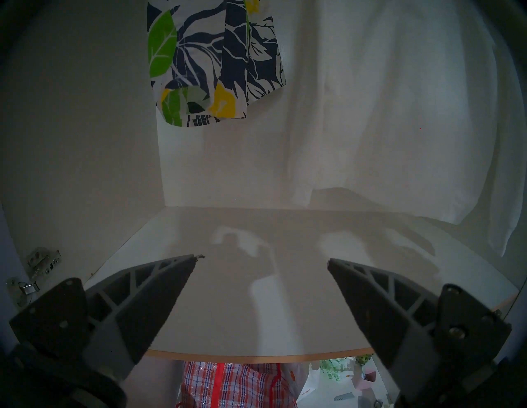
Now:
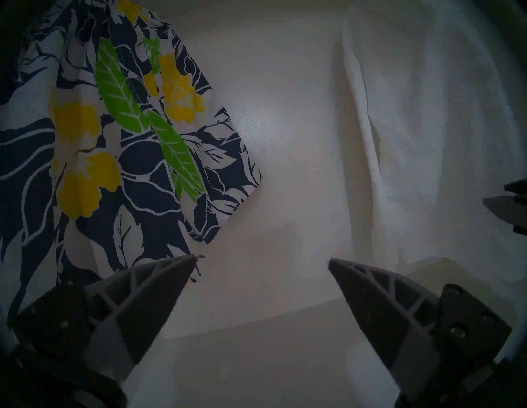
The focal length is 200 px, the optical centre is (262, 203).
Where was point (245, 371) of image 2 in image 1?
[232, 232]
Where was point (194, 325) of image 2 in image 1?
[191, 200]
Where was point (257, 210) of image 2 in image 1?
[272, 113]
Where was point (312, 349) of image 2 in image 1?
[288, 229]
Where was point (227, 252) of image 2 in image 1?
[238, 142]
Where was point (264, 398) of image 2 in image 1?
[247, 247]
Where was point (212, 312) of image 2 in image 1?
[210, 192]
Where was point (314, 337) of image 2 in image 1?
[290, 224]
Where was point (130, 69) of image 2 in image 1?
out of view
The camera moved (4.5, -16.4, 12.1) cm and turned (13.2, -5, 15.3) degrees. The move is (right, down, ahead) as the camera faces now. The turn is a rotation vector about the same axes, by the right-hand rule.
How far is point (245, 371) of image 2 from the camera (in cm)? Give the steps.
Match in image 1: (232, 232)
Lens distortion: too large to triangulate
Estimated depth: about 40.4 cm
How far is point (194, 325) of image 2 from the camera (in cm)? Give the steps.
Match in image 1: (191, 200)
Lens distortion: too large to triangulate
Estimated depth: about 56.9 cm
